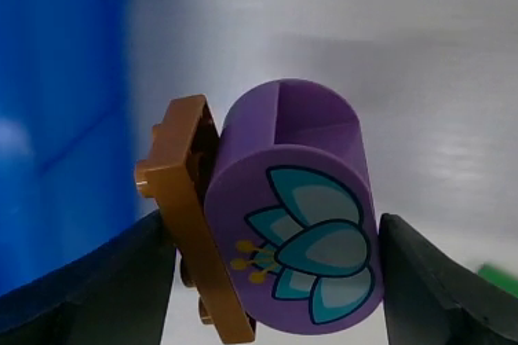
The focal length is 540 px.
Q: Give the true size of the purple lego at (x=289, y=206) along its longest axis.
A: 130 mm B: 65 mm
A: B
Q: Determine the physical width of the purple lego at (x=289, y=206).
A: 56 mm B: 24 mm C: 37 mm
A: C
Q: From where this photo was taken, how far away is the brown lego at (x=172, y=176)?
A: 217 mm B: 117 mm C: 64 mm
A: B
